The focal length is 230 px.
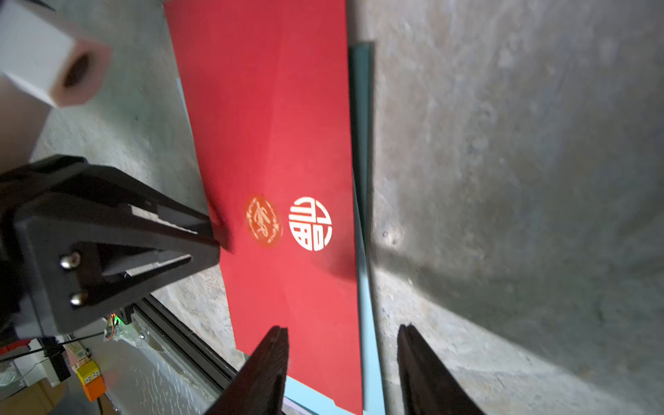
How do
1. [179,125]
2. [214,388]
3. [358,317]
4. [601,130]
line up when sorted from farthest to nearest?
[214,388]
[179,125]
[358,317]
[601,130]

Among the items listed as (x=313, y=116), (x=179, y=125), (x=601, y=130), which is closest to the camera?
(x=601, y=130)

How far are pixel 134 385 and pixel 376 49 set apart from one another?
634 millimetres

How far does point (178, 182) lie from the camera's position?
0.577 feet

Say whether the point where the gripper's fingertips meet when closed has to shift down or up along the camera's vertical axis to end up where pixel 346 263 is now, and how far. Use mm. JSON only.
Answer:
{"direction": "up", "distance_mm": 22}

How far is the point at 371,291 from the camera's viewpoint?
0.407 ft

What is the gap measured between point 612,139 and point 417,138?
56 millimetres

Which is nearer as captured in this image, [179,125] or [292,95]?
[292,95]

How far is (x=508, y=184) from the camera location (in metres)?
0.084

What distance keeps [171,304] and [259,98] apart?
246 mm

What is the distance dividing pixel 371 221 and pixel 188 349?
0.276 m

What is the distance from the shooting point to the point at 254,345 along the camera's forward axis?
18.6cm

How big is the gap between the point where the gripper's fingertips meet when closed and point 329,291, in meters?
0.038

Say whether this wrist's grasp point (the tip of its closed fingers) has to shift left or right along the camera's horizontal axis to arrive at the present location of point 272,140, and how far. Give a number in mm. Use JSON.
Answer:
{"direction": "left", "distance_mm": 34}

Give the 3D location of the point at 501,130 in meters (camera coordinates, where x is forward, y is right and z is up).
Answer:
(0.080, 0.056, 0.024)

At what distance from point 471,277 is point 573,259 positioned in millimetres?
33

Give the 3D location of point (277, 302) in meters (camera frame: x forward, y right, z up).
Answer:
(0.156, -0.041, -0.061)

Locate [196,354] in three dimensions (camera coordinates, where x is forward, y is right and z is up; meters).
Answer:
(0.254, -0.155, -0.152)

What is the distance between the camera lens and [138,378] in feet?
1.303

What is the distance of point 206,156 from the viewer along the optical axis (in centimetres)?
14.9

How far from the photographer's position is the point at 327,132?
10.6cm

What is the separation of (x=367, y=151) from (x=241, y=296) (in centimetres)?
14.1

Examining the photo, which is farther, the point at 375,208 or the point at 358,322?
the point at 358,322

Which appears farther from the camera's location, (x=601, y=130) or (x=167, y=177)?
(x=167, y=177)

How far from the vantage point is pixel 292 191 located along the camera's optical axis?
0.123 metres

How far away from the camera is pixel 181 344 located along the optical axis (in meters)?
0.267

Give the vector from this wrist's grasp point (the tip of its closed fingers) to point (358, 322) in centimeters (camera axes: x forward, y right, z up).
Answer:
(3.5, 1.0, -1.0)
